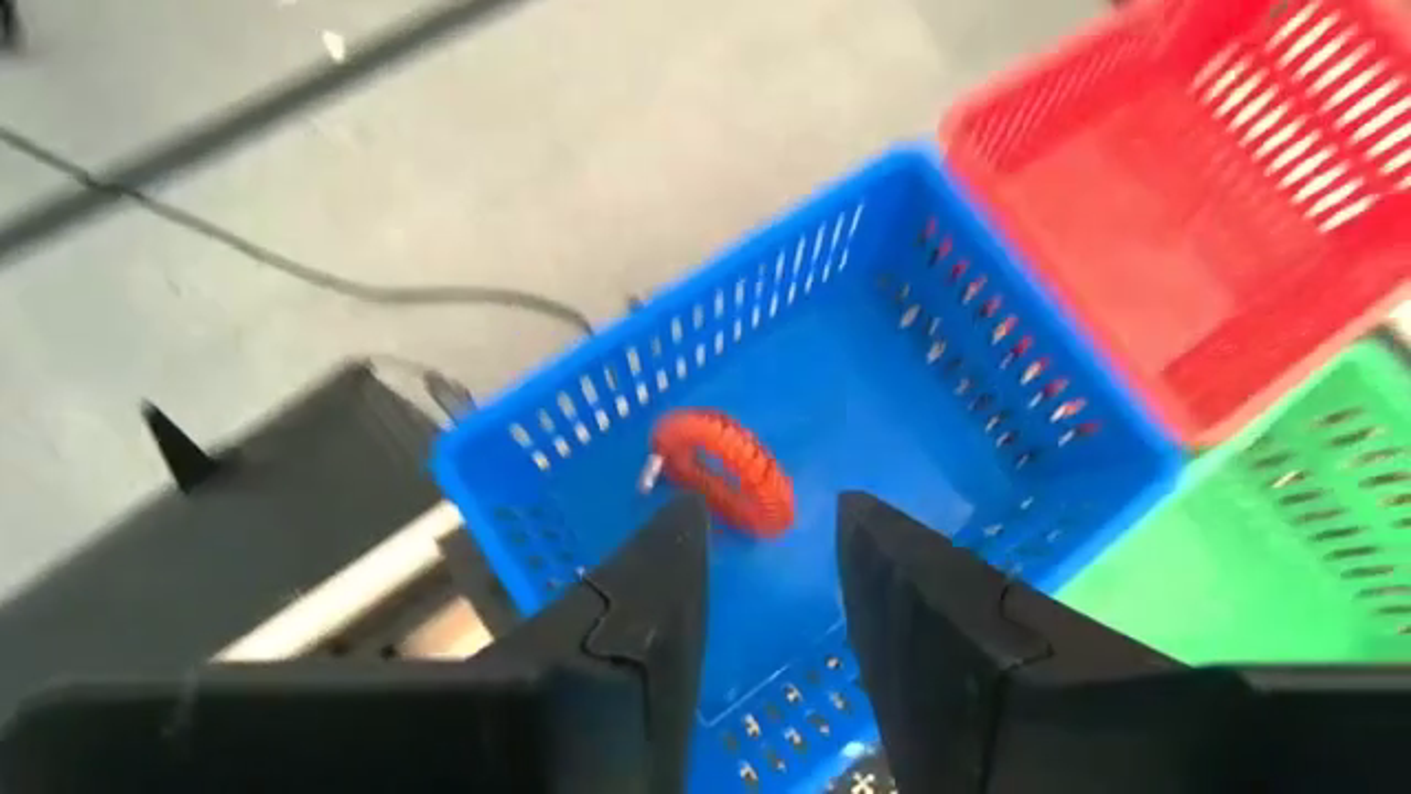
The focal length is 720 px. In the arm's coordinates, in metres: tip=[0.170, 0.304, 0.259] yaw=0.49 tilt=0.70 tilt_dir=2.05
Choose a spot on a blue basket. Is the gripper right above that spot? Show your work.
Blue basket: pixel (968, 442)
Going straight down, the gripper lands at: (742, 596)
Offset right in the image ≈ 0.074 m
Offset up in the image ≈ 0.048 m
Image right, in the arm's axes = (cos(yaw), sin(yaw)) = (cos(0.49), sin(0.49)) = (0.882, 0.471)
Image up, in the arm's axes = (-sin(yaw), cos(yaw)) = (-0.471, 0.882)
Move = offset right · image right + offset up · image up = 0.074 · (0.882, 0.471) + 0.048 · (-0.471, 0.882) = (0.043, 0.077) m
Target = tip + move = (0.170, 0.304) + (0.043, 0.077) = (0.213, 0.381) m
Distance to move = √(0.043² + 0.077²) = 0.088 m
Lined up (within 0.02 m)? 0.088 ≥ 0.02, so no
